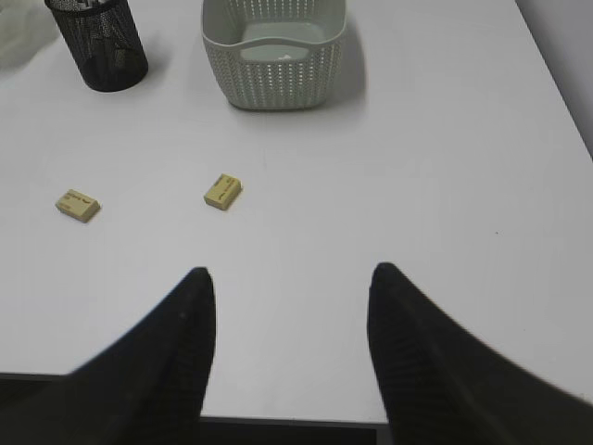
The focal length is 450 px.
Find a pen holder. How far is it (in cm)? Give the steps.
Location: (97, 28)
Edges: (72, 51), (133, 20)
Size in the image = √((133 - 72)² + (51 - 20)²) = 68 px
Physical size ≈ 7.3 cm
Depth = focal length · physical size / size in the image = 450 · 7.3 / 68 = 48.3 cm
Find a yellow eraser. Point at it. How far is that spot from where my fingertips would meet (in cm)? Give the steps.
Where the fingertips would meet: at (294, 301), depth ≈ 12.1 cm
Yellow eraser: at (79, 206), depth ≈ 40.7 cm
Ahead = object depth - fingertip depth = 40.7 - 12.1 = 28.6 cm
Right of the fingertips ≈ -19.4 cm
Down from the fingertips ≈ -2.5 cm
Distance = √(ahead² + right² + down²) = √(28.6² + (-19.4)² + (-2.5)²) = 34.6 cm
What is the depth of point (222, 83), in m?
0.468
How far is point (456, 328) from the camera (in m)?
0.088
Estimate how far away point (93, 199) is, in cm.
41.1
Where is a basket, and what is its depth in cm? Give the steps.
Location: (258, 67)
Edges: (208, 54), (341, 54)
Size in the image = 341 - 208 = 133 px
Physical size ≈ 13.0 cm
Depth = focal length · physical size / size in the image = 450 · 13.0 / 133 = 44.0 cm
